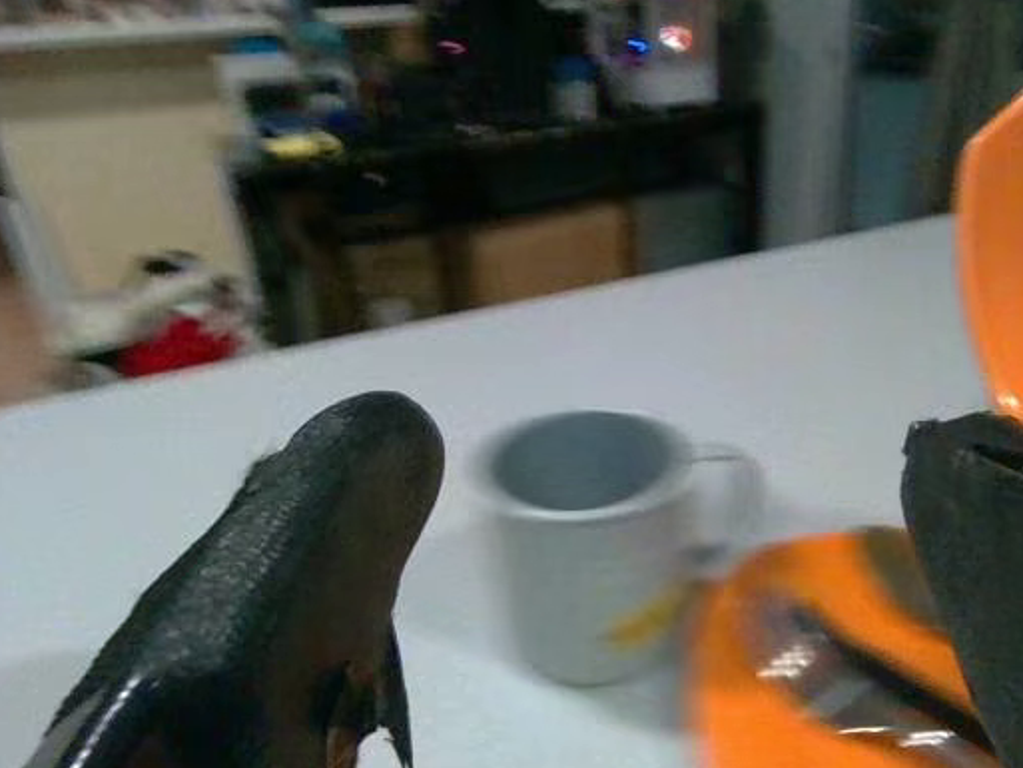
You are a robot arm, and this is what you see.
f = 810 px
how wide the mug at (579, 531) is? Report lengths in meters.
0.10 meters

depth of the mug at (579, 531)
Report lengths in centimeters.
28 centimeters

